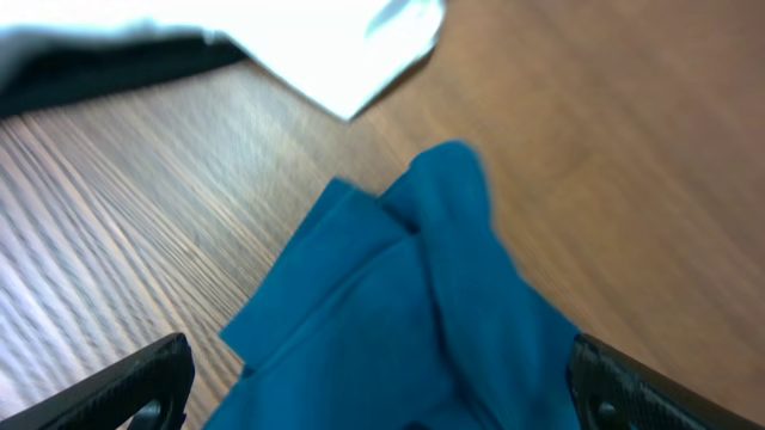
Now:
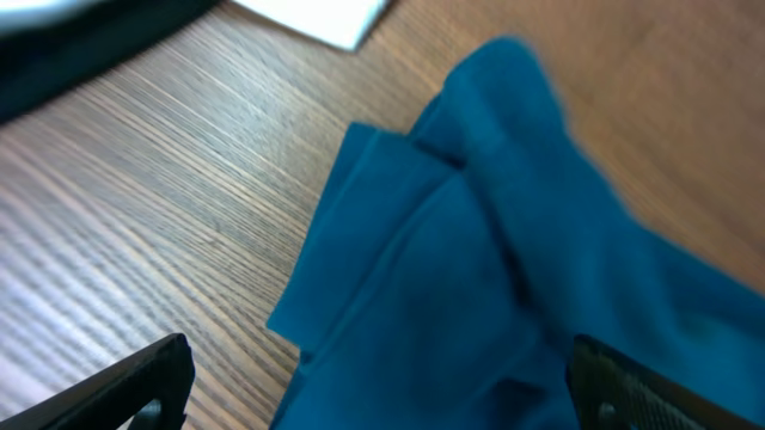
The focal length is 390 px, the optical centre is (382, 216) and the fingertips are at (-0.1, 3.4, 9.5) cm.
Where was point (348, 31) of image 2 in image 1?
[348, 106]
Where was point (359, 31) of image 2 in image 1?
[355, 108]
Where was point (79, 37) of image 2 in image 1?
[126, 60]
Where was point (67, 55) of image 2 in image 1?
[111, 71]
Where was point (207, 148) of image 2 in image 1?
[205, 172]
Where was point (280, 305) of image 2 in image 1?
[234, 321]
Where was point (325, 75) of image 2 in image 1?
[321, 136]
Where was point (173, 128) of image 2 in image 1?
[181, 149]
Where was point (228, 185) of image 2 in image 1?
[216, 207]
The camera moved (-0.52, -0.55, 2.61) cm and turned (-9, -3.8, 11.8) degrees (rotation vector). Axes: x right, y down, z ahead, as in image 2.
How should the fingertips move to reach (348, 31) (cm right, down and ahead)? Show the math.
Same point in image 1: (348, 106)
Lens distortion: small, but there's too little parallax to triangulate reliably
Depth ~ 16.1 cm
Right of the camera = (x - centre x) * depth / focal length = (348 - 382) * 16.1 / 390 = -1.4 cm
Down from the camera = (y - centre y) * depth / focal length = (31 - 216) * 16.1 / 390 = -7.6 cm
Offset = (right, down, depth) - fingertips = (-1.4, -7.6, 16.1) - (-0.1, 3.4, 9.5) = (-1.3, -11.0, 6.6) cm
Between the fingers? no
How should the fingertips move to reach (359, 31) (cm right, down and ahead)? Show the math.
Same point in image 1: (355, 108)
Lens distortion: small, but there's too little parallax to triangulate reliably
Depth ~ 16.2 cm
Right of the camera = (x - centre x) * depth / focal length = (359 - 382) * 16.2 / 390 = -1.0 cm
Down from the camera = (y - centre y) * depth / focal length = (31 - 216) * 16.2 / 390 = -7.7 cm
Offset = (right, down, depth) - fingertips = (-1.0, -7.7, 16.2) - (-0.1, 3.4, 9.5) = (-0.9, -11.1, 6.7) cm
Between the fingers? no
